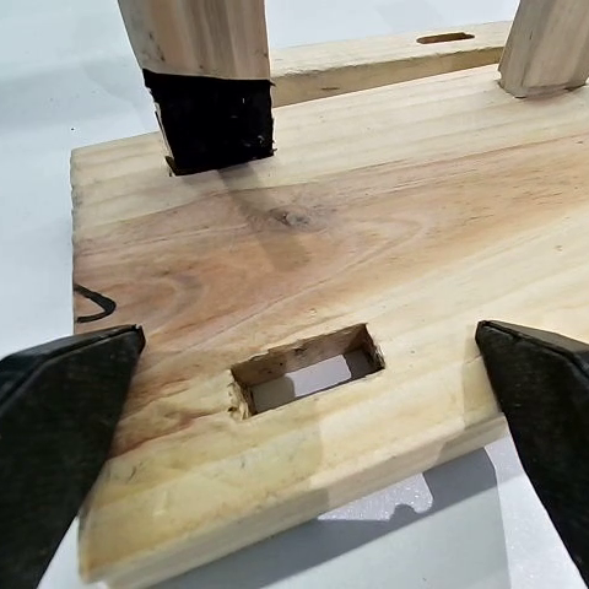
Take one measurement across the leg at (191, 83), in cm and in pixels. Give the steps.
Real span ≈ 4.2 cm
Endpoints: (146, 88), (268, 77)
Span in the image = √((268 − 146)² + (88 − 77)²) = 122 px
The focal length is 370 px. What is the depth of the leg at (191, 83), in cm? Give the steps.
Distance = focal length × real span / span in the image = 370 × 4.2 / 122 = 12.7 cm
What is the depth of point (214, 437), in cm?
8.1
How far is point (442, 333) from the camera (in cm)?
9.6
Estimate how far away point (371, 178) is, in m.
0.13
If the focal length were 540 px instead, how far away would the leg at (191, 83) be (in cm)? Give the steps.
Distance = focal length × real span / span in the image = 540 × 4.2 / 122 = 18.6 cm
